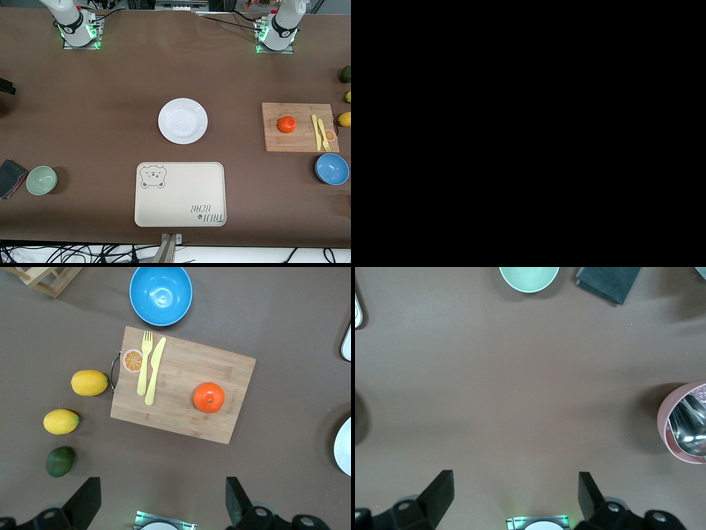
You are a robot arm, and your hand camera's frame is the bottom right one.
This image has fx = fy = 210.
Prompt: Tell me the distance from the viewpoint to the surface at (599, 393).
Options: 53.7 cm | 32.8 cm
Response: 53.7 cm

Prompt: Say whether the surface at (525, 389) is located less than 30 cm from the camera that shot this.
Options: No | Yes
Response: No

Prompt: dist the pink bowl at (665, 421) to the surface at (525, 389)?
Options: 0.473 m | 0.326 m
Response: 0.326 m

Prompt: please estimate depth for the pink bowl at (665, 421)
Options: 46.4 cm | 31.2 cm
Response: 46.4 cm

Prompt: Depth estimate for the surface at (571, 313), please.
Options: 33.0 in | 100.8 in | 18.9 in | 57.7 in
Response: 18.9 in

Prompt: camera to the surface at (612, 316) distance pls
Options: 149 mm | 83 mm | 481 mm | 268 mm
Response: 481 mm

